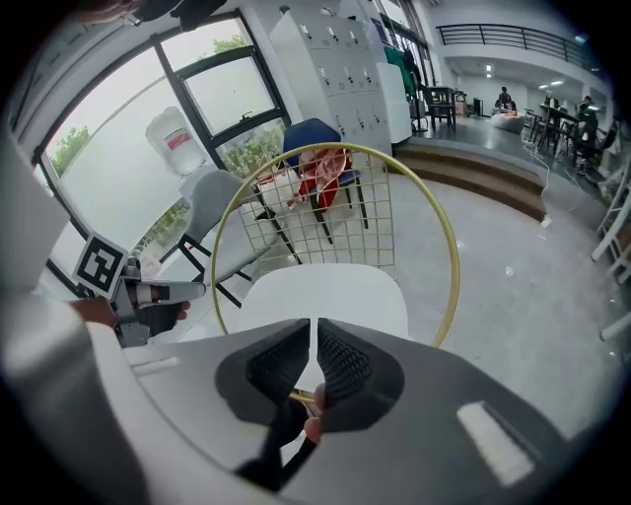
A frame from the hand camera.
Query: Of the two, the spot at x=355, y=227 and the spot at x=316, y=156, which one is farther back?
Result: the spot at x=355, y=227
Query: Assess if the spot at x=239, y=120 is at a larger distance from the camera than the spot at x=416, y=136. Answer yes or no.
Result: no
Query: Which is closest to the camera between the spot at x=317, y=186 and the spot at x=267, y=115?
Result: the spot at x=317, y=186
